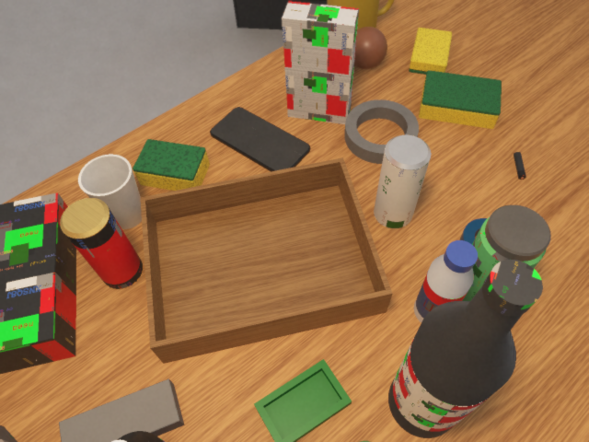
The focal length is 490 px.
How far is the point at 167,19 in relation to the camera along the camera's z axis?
2427mm

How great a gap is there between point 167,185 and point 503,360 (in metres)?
0.51

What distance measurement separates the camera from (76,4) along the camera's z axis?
2.52 metres

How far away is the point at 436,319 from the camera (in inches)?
14.95

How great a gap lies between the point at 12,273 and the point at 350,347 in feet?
1.33

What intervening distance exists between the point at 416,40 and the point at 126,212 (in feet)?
1.82

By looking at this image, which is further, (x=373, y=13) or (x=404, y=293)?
(x=373, y=13)

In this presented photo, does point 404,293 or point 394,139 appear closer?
point 394,139

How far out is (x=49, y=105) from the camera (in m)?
2.13

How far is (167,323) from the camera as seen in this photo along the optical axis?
1.975 ft

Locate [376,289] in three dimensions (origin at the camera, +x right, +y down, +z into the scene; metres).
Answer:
(0.100, 0.084, 0.602)

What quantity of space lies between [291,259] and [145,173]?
241 mm

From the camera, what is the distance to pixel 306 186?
0.69m

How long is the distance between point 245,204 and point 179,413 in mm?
287

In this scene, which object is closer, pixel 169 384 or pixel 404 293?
pixel 169 384

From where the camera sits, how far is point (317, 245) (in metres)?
0.65

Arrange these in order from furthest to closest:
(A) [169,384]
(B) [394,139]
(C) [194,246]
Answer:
(C) [194,246] > (B) [394,139] > (A) [169,384]

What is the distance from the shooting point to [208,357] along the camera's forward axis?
22.85 inches

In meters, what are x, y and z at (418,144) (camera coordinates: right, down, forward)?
(0.144, -0.089, 0.572)

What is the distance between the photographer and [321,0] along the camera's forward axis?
86.33 inches

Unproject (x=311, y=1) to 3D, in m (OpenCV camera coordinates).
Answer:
(0.076, -0.978, 2.198)

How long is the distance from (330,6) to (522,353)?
0.49m

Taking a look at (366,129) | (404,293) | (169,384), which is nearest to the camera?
(169,384)
